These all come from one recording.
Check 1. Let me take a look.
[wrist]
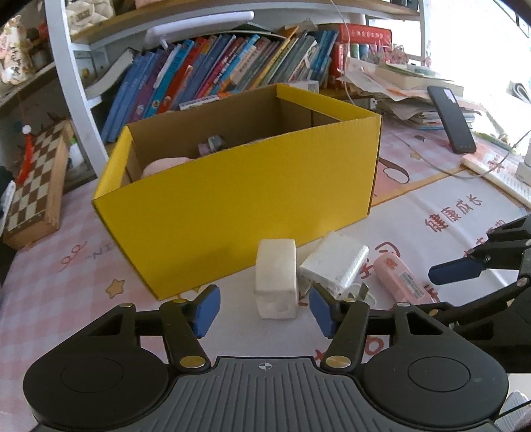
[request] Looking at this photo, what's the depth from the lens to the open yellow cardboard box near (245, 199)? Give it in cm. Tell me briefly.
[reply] 18.0 centimeters.
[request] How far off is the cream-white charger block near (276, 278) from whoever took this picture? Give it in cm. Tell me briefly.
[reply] Roughly 17.1 centimeters from the viewpoint.
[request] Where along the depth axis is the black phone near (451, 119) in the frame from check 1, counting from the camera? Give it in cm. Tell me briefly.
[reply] 36.6 centimeters, roughly.
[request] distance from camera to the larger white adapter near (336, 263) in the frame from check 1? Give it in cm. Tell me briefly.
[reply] About 19.0 centimeters from the camera.
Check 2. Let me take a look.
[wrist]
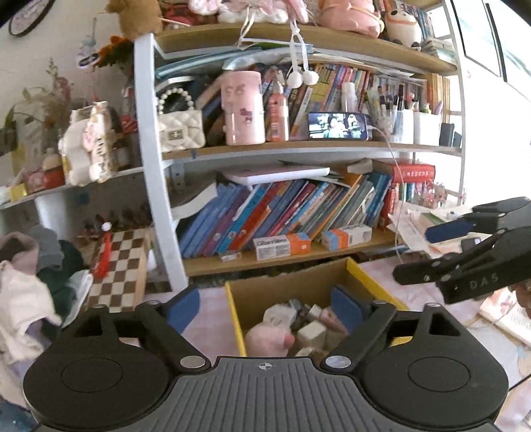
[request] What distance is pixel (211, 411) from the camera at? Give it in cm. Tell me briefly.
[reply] It's roughly 4.2 centimeters from the lens.
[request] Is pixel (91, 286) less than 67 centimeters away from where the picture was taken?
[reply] Yes
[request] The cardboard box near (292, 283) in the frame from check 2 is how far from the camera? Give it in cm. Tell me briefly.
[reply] It's roughly 43.2 centimeters from the lens.
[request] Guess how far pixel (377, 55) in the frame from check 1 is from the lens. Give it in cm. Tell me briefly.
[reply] I'd say 54.0 centimeters.
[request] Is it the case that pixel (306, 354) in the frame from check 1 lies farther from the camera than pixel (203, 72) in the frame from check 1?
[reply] No
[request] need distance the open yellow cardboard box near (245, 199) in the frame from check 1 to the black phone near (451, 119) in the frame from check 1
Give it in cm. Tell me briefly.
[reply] Just about 48.3 centimeters.
